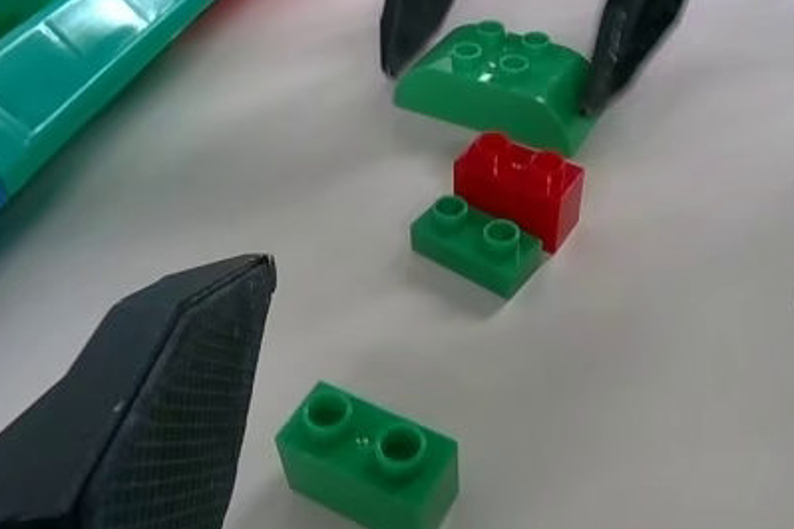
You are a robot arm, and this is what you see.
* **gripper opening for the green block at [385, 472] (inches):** 1
